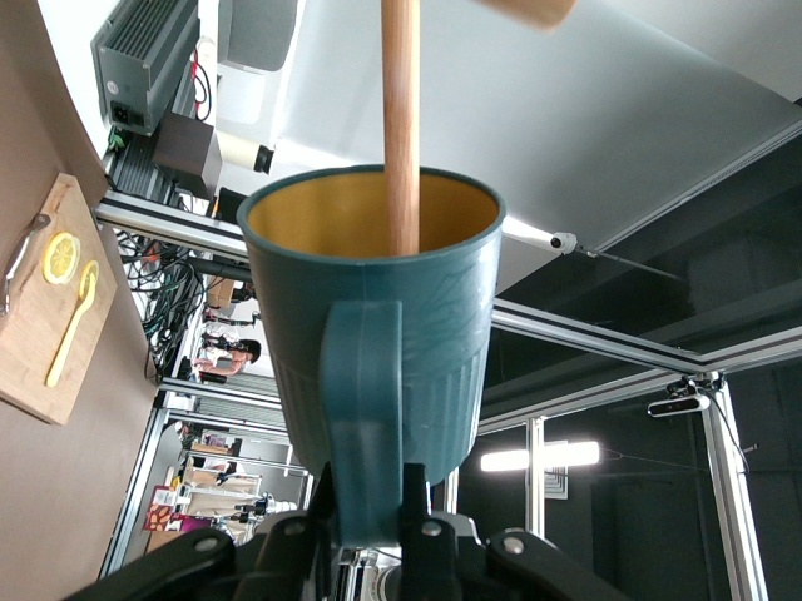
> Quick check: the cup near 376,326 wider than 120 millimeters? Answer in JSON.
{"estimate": false}
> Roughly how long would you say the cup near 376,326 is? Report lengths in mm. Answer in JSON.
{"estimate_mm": 114}
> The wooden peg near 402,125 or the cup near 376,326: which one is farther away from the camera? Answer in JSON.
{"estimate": "wooden peg"}
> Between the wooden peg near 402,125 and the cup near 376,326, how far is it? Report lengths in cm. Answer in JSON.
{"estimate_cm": 5.9}
